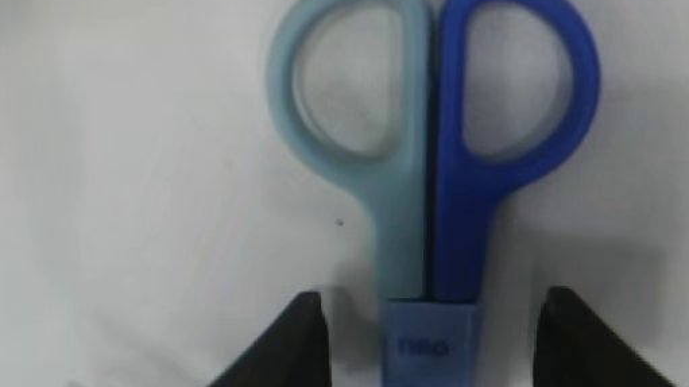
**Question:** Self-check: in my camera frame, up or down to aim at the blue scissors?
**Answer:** up

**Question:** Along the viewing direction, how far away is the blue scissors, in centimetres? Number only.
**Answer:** 11.4

